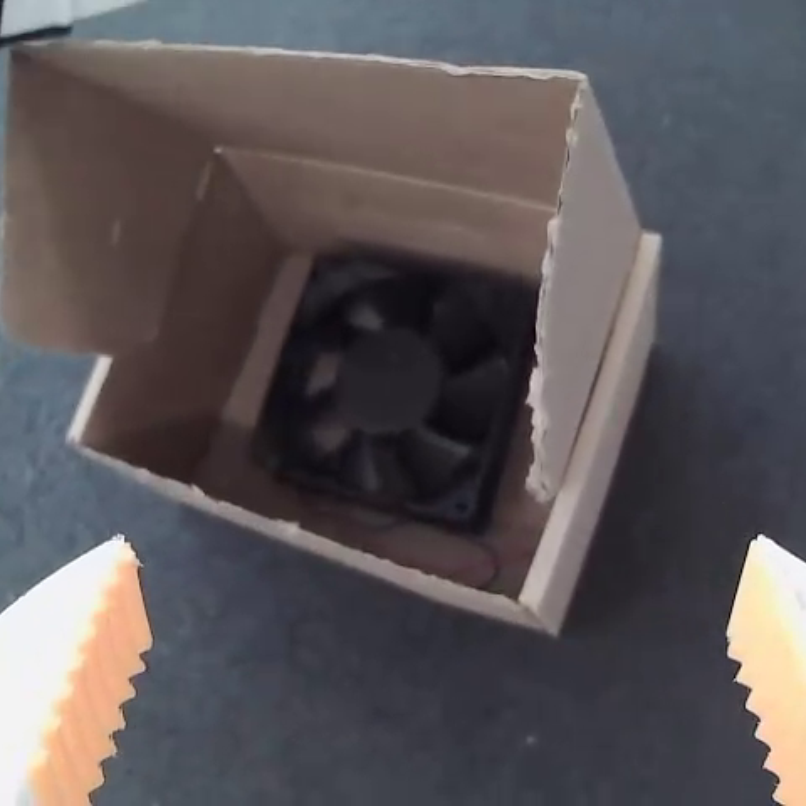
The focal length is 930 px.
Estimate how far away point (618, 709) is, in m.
0.326
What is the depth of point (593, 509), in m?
0.324
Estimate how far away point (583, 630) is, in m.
0.338
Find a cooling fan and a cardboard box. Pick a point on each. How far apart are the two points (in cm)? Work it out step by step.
Cooling fan: at (407, 353), depth ≈ 35.7 cm
Cardboard box: at (183, 177), depth ≈ 32.8 cm
Gap in the image plane ≈ 10.7 cm
Depth gap = 35.7 - 32.8 = 2.9 cm
Distance = √(gap in the image plane² + depth gap²) = √(10.7² + 2.9²) = 11.1 cm
